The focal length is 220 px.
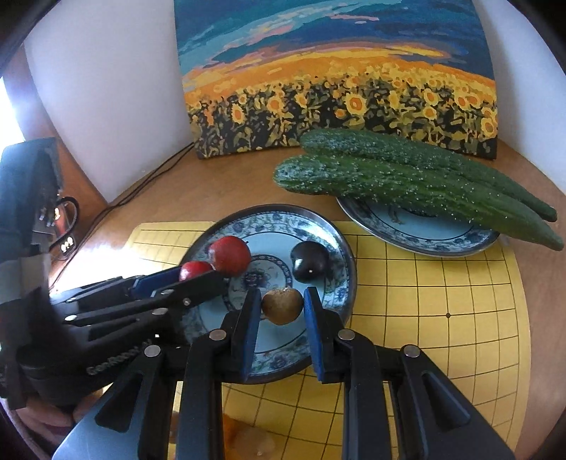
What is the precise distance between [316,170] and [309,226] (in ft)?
0.151

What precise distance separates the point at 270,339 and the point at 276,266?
2.27 inches

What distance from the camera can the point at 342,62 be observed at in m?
0.202

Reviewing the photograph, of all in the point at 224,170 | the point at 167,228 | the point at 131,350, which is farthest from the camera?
the point at 224,170

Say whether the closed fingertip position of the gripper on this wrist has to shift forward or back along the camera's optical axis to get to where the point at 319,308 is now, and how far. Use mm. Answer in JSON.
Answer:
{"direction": "back", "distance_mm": 32}

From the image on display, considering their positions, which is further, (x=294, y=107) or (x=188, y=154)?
(x=188, y=154)

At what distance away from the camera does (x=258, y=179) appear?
0.266 meters

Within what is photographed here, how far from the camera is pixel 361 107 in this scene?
229 mm

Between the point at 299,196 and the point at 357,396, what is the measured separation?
199 millimetres

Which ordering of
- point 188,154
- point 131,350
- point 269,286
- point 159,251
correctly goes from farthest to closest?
point 188,154
point 159,251
point 269,286
point 131,350

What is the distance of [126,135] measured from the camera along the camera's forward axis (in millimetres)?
343

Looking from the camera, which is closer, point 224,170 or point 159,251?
point 159,251

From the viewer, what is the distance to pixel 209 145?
333mm

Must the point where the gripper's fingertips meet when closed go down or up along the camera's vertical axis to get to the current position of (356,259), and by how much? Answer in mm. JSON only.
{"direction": "up", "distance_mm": 20}

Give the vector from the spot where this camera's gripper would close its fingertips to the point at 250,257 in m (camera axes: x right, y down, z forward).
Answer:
(-0.027, -0.021, 0.037)

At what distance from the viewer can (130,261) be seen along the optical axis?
229 millimetres

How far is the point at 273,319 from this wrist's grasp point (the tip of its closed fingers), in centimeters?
1.7

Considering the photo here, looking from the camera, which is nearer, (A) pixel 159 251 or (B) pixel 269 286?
(B) pixel 269 286

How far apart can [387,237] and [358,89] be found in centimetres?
20.5

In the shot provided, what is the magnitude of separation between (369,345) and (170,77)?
510 mm

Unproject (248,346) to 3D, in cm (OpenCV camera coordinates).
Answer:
(-1.4, 4.3, 7.8)

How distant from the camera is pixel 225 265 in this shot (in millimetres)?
157

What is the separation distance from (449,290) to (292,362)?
0.120 metres

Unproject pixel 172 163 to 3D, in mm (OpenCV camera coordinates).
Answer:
(-235, -157, 399)

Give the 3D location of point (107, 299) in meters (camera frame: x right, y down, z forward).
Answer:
(-0.126, 0.044, 0.113)

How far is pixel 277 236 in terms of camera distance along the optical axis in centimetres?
18.6

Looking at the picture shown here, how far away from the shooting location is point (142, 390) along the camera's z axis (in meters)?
0.044
